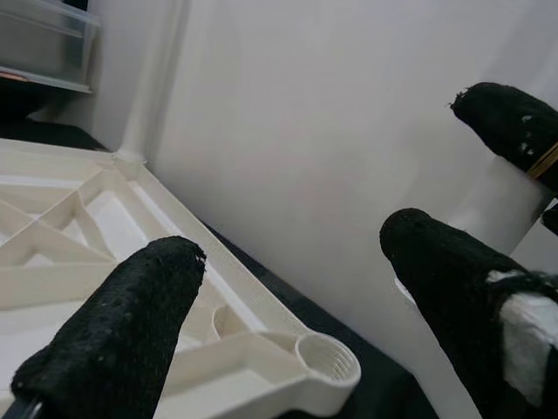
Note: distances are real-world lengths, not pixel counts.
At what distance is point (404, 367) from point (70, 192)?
44.0cm

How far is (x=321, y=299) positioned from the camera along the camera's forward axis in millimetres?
444

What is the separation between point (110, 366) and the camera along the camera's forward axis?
57 millimetres

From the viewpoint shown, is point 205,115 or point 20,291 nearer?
point 20,291

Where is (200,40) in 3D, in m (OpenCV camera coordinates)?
(-0.121, -0.251, 0.525)

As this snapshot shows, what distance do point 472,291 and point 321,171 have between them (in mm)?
375

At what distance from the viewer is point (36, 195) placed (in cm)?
40.9

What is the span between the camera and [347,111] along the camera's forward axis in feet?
1.370

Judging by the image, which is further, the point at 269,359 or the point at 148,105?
the point at 148,105

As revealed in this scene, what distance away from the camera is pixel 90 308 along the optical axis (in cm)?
6.4

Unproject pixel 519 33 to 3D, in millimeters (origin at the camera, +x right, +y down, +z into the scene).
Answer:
(216, -161, 323)

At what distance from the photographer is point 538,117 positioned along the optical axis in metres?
0.151

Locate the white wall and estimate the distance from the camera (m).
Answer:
(305, 131), 0.448 m

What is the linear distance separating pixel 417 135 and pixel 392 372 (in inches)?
9.54

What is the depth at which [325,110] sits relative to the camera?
0.432m

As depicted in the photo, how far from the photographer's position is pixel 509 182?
174 millimetres

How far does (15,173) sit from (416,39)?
495mm

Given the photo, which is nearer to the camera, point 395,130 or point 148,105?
point 395,130
